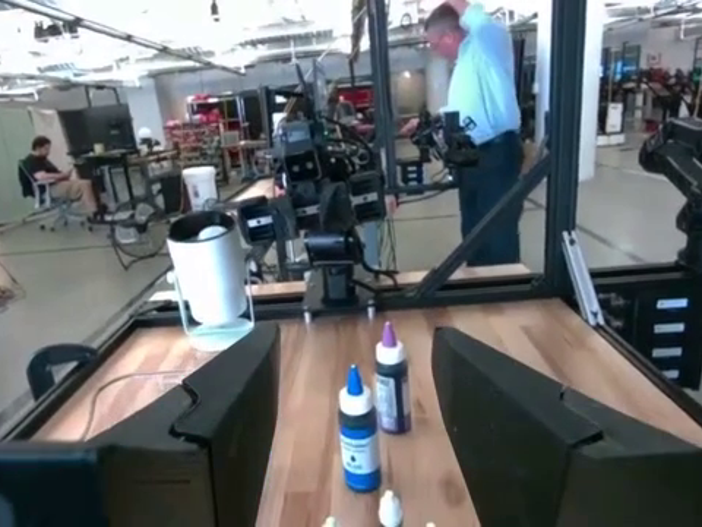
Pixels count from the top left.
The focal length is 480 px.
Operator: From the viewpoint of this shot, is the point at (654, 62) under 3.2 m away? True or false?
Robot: false
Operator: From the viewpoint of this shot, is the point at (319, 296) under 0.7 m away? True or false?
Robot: false
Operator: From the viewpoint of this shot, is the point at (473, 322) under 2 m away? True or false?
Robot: true
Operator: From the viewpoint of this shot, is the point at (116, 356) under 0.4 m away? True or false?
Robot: false
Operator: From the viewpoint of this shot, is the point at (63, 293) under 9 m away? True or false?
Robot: true
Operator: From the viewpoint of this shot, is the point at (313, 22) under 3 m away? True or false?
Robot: false
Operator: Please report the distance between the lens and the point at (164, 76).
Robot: 4.66 m
